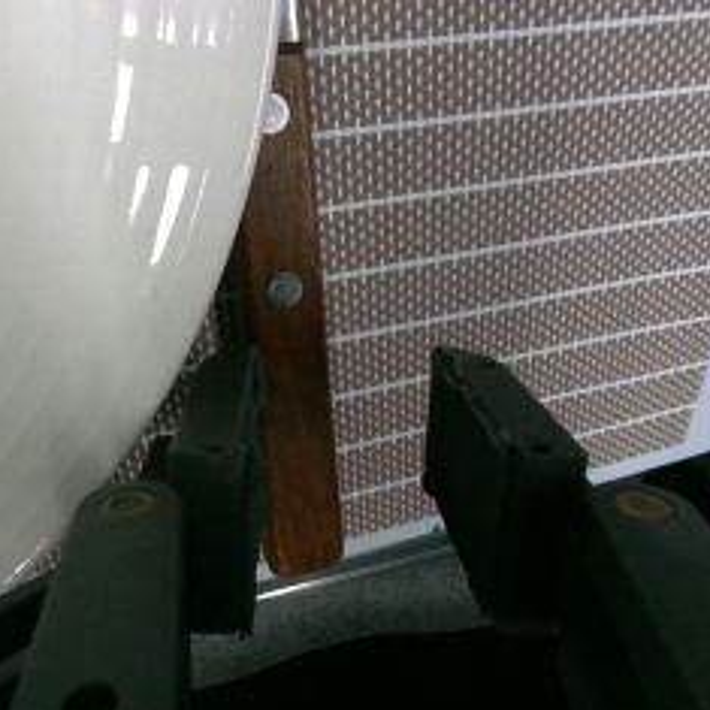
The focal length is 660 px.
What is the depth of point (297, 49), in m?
0.081
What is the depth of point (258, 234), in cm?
8.8
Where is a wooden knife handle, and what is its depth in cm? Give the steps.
Location: (294, 376)
Edge pixels: (254, 312), (323, 307)
Size in pixels = √((323 - 254)² + (312 - 307)²) = 69 px
True size ≈ 1.0 cm
Depth = focal length · true size / size in pixels = 660 · 1.0 / 69 = 9.6 cm
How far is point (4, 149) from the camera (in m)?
0.072
